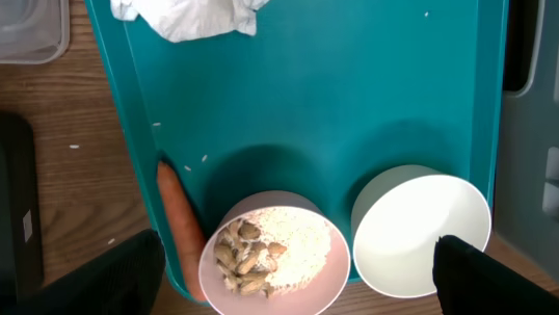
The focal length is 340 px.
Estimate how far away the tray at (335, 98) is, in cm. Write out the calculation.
Real size ≈ 30.6 cm
Edges: (121, 119), (498, 119)
Apparent size = 498 - 121 = 377 px
Depth = focal length · real size / apparent size = 340 · 30.6 / 377 = 27.6 cm
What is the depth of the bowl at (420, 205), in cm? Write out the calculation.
Real size ≈ 11.6 cm
Edges: (360, 273), (465, 181)
Apparent size = √((465 - 360)² + (273 - 181)²) = 140 px
Depth = focal length · real size / apparent size = 340 · 11.6 / 140 = 28.2 cm
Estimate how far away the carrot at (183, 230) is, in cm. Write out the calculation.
Real size ≈ 2.2 cm
Edges: (171, 234), (198, 227)
Apparent size = √((198 - 171)² + (234 - 227)²) = 28 px
Depth = focal length · real size / apparent size = 340 · 2.2 / 28 = 26.7 cm
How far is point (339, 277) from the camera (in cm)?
27.8
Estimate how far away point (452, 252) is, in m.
0.086
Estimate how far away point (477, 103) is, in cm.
29.4
